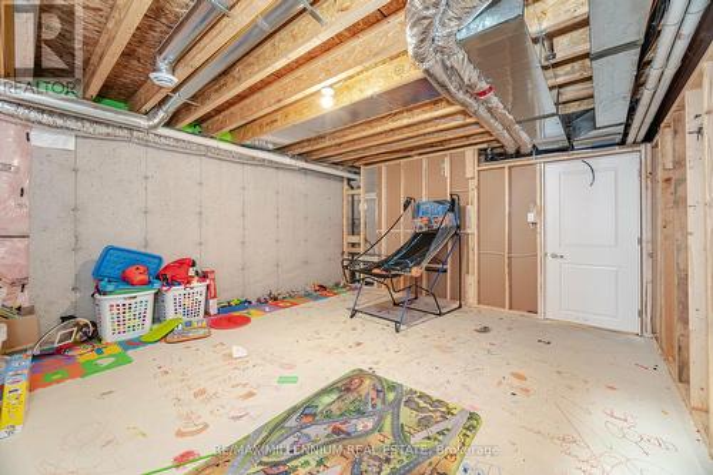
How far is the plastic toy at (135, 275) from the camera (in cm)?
320.5
